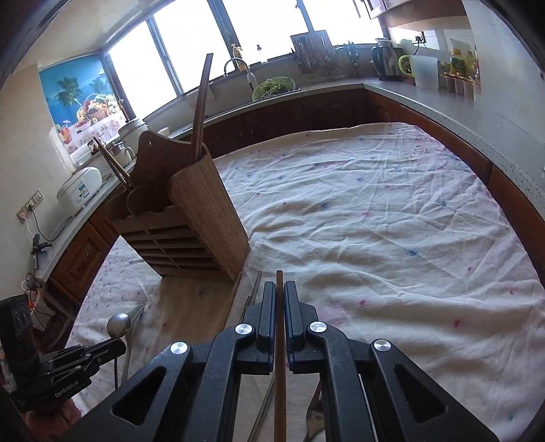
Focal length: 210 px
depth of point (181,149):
0.187 m
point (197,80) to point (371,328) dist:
2.152 m
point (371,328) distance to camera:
0.151 m
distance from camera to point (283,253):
0.245 m
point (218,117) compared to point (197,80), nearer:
point (218,117)
